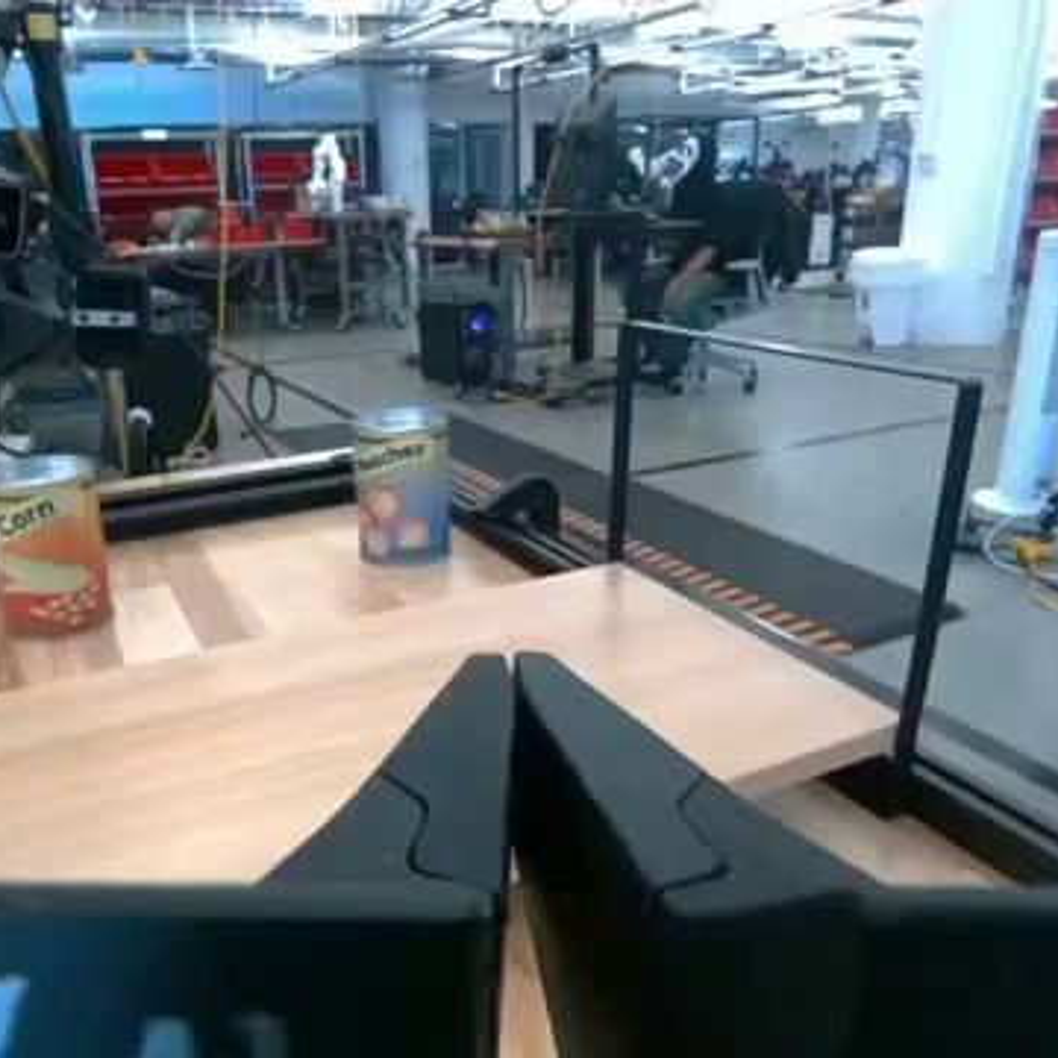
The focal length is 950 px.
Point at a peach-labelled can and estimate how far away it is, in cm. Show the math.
Position in the image: (36, 486)
Edge pixels: (32, 455), (61, 632)
Span in the image = √((61 − 32)² + (632 − 455)²) = 179 px
True span ≈ 11.1 cm
Distance from the camera = focal length × true span ÷ span in the image = 950 × 11.1 ÷ 179 = 58.9 cm
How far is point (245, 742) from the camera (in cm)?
36.5
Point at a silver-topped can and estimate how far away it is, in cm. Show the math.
Position in the image: (401, 474)
Edge pixels: (401, 407), (401, 562)
Span in the image = 562 − 407 = 155 px
True span ≈ 11.1 cm
Distance from the camera = focal length × true span ÷ span in the image = 950 × 11.1 ÷ 155 = 68.0 cm
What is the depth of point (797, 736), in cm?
37.0
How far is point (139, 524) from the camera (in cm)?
75.5
